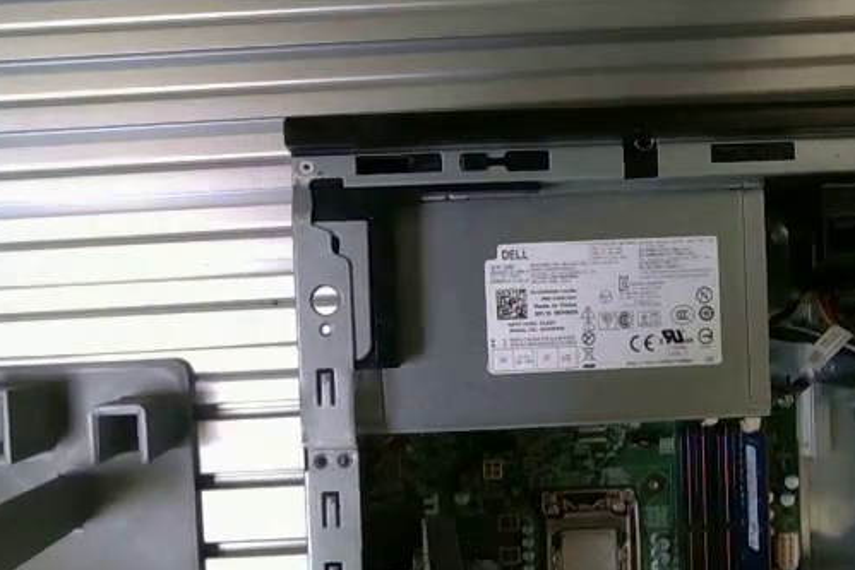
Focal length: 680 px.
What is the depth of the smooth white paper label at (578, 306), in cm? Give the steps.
Real size ≈ 7.7 cm
Edges: (487, 310), (718, 300)
Apparent size = √((718 - 487)² + (310 - 300)²) = 231 px
Distance = focal length × real size / apparent size = 680 × 7.7 / 231 = 22.7 cm
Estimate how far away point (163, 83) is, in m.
0.372
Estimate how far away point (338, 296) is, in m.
0.209
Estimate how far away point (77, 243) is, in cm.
37.6
